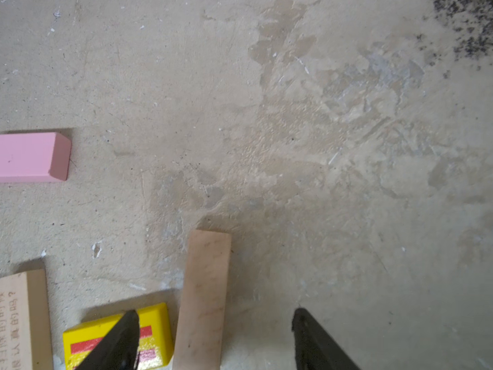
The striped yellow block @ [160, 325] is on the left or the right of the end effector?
Pretty sure it's left.
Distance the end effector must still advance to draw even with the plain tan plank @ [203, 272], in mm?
36 mm forward.
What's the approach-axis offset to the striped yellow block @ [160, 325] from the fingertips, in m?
0.021 m in the pointing direction.
